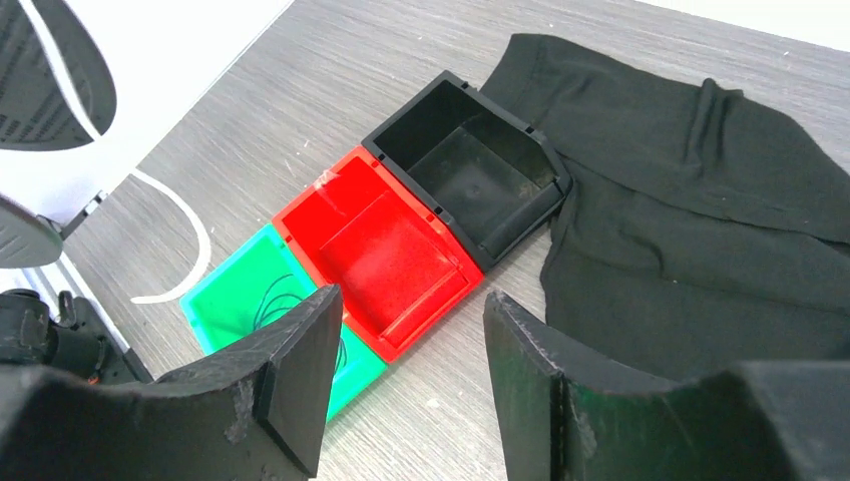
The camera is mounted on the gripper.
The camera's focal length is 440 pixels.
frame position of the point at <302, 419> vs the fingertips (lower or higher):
lower
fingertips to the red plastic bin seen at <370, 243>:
33.9cm
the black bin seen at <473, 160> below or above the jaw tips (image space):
above
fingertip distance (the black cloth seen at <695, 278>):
29.8cm
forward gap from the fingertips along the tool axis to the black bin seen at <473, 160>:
30.4cm
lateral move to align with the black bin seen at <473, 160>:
right 6.5cm
